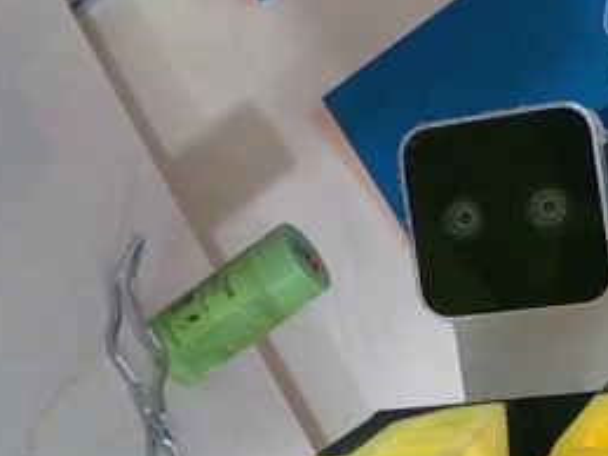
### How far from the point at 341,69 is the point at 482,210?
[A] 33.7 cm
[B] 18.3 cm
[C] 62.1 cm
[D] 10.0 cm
[C]

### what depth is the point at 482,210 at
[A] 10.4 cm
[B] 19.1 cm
[B]

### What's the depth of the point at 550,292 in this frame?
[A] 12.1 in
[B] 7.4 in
[B]

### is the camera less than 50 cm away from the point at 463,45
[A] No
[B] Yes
[A]

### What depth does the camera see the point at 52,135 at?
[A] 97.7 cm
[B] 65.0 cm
[B]

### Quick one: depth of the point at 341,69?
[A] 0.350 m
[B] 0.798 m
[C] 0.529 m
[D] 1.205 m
[B]

